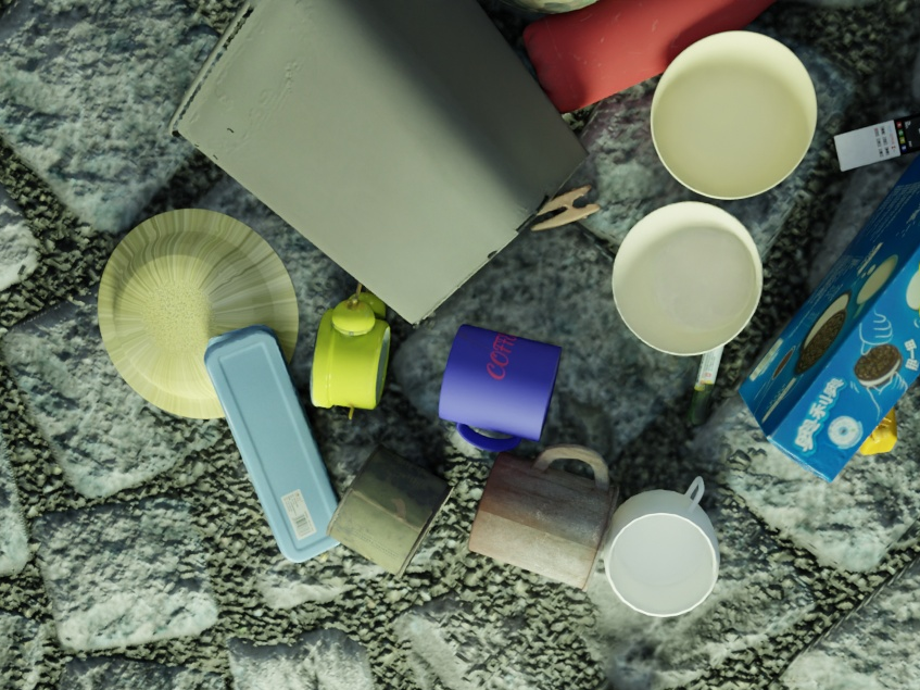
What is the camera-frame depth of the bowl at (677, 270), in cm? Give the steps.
Edge pixels: (686, 201), (686, 356)
Physical span across the view ≈ 12.1 cm
Apparent span = 356 − 201 = 155 px
Focal length ≈ 1000 px
Depth = focal length × physical span / apparent span = 1000 × 12.1 / 155 = 78.1 cm
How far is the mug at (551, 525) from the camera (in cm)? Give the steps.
Edge pixels: (569, 445), (526, 570)
Physical span across the view ≈ 10.8 cm
Apparent span = √((569 − 526)² + (570 − 445)²) = 132 px
Depth = focal length × physical span / apparent span = 1000 × 10.8 / 132 = 81.8 cm
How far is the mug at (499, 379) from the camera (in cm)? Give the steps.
Edge pixels: (509, 334), (483, 449)
Physical span across the view ≈ 9.7 cm
Apparent span = √((509 − 483)² + (449 − 334)²) = 118 px
Depth = focal length × physical span / apparent span = 1000 × 9.7 / 118 = 82.2 cm
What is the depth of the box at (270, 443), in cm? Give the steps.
Edge pixels: (232, 330), (318, 555)
Physical span across the view ≈ 20.7 cm
Apparent span = √((318 − 232)² + (555 − 330)²) = 241 px
Depth = focal length × physical span / apparent span = 1000 × 20.7 / 241 = 85.9 cm
